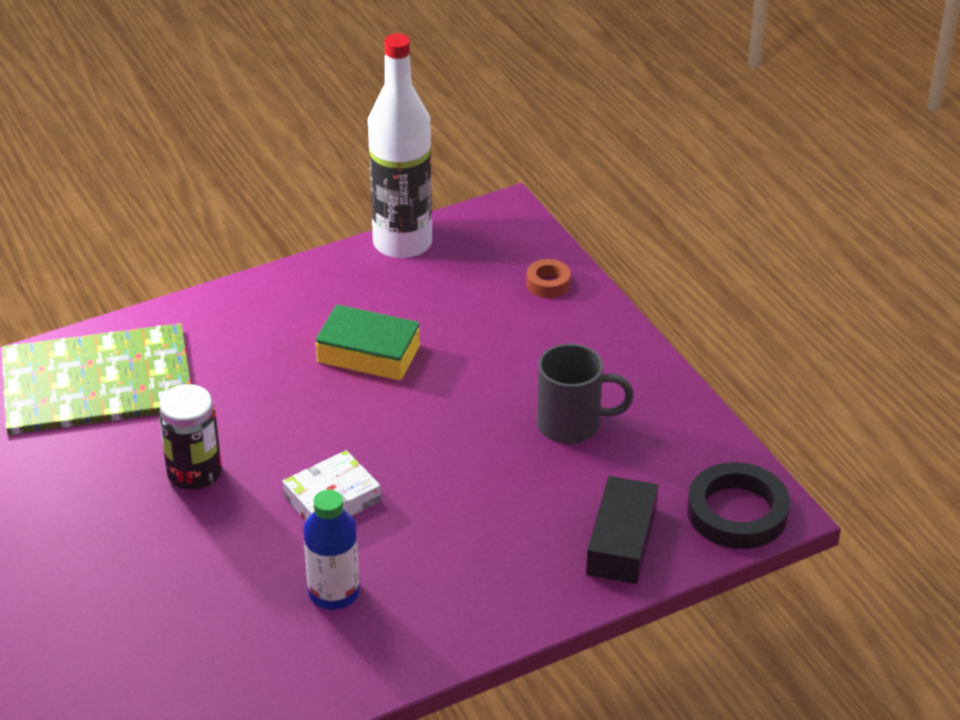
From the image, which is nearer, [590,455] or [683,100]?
[590,455]

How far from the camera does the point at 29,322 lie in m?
3.551

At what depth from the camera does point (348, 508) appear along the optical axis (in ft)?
7.293

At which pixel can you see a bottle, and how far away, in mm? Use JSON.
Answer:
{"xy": [400, 160], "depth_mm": 2480}

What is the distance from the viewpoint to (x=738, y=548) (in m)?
2.197

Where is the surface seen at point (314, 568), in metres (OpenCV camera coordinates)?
(-0.172, 0.216, 2.095)

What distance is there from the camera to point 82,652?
2.085 meters

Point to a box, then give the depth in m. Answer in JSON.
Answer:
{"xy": [333, 477], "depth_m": 2.242}

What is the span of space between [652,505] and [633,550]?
71 millimetres

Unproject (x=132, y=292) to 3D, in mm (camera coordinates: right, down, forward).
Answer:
(-622, -121, 3614)

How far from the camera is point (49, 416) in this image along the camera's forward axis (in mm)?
2338

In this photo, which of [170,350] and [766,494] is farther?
[170,350]

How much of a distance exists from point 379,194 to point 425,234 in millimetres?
88

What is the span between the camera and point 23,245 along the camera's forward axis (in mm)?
3716

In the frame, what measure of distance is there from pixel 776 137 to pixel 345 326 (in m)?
1.778

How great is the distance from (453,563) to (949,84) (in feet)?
7.610

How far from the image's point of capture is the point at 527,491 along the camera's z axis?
226.3cm

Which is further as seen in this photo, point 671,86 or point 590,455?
point 671,86

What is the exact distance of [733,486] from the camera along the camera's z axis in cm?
226.6
